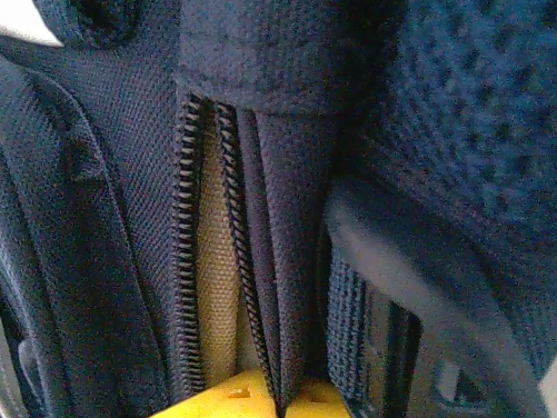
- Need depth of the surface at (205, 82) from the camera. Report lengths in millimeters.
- Estimated at 67 millimeters.
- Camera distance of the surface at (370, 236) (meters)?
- Looks like 0.061 meters.
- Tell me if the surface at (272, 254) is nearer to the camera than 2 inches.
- No.
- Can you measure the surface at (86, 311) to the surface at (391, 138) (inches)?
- 3.4 inches or so.
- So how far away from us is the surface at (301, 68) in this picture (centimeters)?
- Approximately 6.2 centimeters.
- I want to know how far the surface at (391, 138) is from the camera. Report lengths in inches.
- Roughly 2.6 inches.
